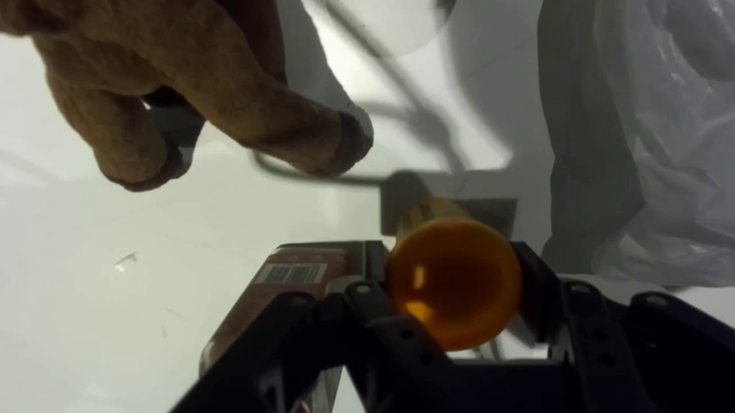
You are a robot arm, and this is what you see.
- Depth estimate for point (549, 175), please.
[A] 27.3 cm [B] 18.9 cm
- [B]
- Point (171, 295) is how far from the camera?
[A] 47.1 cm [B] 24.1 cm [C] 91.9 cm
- [B]
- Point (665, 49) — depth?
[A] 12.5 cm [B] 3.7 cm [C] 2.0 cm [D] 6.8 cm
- [A]
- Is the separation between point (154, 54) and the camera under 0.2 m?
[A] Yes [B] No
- [A]
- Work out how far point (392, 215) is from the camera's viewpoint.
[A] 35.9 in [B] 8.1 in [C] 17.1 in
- [B]
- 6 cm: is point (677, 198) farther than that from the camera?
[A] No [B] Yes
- [B]
